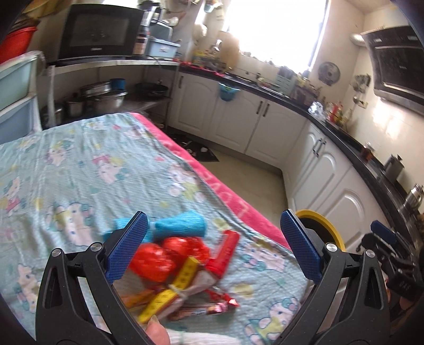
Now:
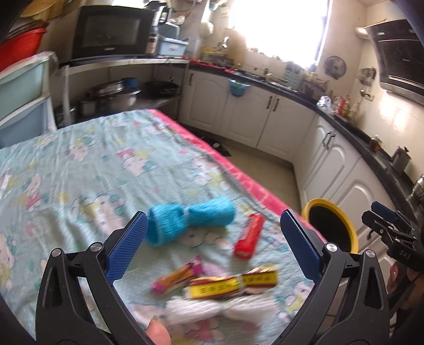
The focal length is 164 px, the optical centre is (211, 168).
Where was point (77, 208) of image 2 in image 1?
[50, 215]
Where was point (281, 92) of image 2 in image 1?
[271, 97]
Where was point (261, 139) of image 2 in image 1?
[250, 144]
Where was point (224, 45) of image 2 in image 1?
[216, 48]
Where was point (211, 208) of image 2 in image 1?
[179, 223]
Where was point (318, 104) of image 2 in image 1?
[310, 110]
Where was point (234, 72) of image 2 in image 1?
[224, 76]
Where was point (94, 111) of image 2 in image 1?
[81, 112]
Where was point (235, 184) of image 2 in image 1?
[211, 196]
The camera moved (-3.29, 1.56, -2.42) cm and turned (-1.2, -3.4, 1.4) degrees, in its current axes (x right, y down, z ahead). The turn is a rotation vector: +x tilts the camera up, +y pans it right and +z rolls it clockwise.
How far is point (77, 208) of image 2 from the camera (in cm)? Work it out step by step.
Match in image 1: (50, 215)
Lens distortion: too large to triangulate
Depth by eye ~ 22.2 cm
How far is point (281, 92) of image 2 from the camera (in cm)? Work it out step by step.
Match in image 1: (271, 97)
Lens distortion: too large to triangulate
Depth by eye ~ 122.1 cm
